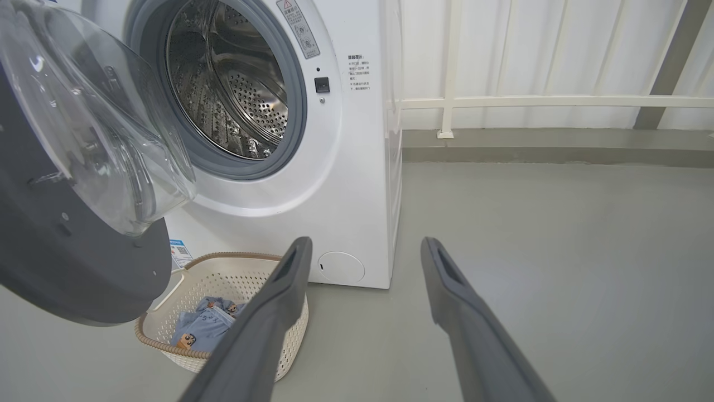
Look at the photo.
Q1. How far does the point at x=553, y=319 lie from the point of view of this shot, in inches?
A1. About 21.0 inches from the camera.

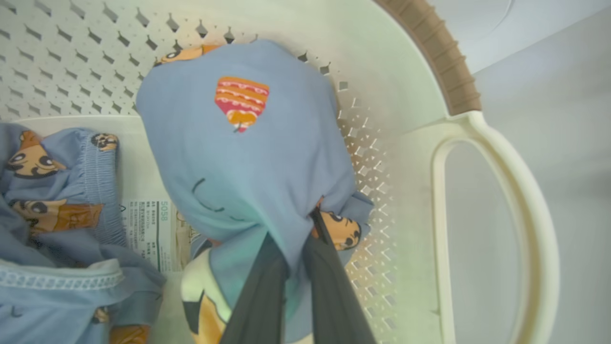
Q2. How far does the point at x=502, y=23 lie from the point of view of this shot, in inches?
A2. About 6.8 inches from the camera.

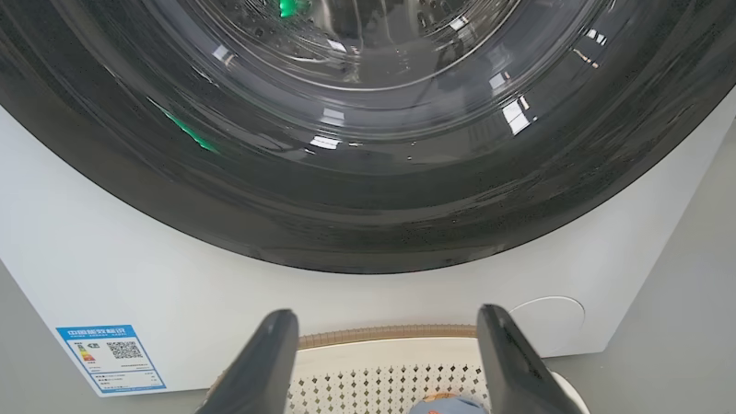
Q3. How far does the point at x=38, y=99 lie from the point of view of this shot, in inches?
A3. About 10.3 inches from the camera.

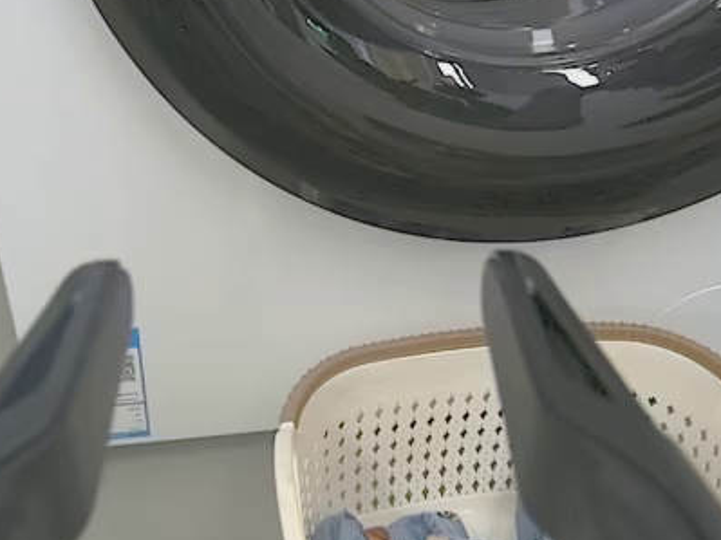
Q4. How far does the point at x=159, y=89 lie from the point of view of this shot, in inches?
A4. About 16.5 inches from the camera.

